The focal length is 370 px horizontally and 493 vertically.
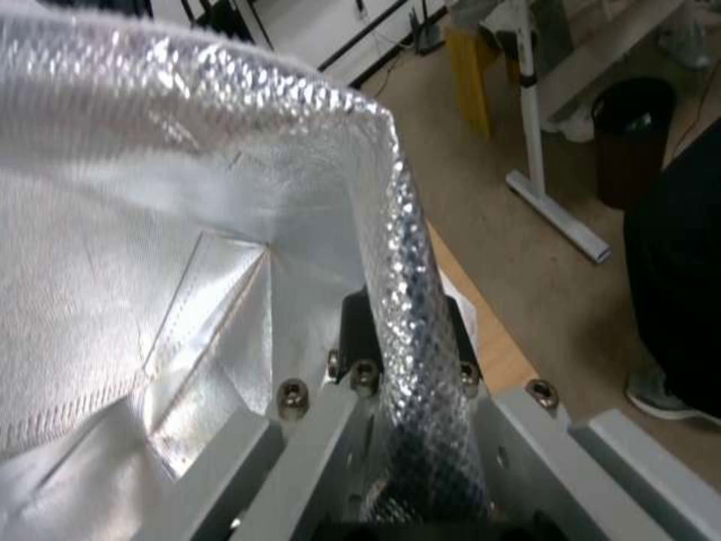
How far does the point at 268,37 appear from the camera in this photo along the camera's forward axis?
2.37m

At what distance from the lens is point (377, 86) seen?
263.0 cm

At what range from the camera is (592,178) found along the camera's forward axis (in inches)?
54.75

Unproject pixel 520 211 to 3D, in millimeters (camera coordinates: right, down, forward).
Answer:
(649, -182, 1475)

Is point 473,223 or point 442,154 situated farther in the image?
point 442,154

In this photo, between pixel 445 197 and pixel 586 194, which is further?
pixel 445 197

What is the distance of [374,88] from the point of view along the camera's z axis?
8.637 ft

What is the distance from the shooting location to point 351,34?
2.57m

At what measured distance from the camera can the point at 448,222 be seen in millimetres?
1623

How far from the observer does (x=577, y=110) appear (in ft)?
4.92

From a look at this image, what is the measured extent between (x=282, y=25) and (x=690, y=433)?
2.51 metres

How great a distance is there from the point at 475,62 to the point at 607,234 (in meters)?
0.78

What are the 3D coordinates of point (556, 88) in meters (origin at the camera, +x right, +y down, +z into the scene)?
(0.673, -0.470, 1.238)

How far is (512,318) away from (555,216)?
352 millimetres

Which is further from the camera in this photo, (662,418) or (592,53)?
(592,53)

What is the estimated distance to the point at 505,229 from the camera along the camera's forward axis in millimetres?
1466

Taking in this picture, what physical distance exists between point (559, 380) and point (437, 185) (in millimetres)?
933
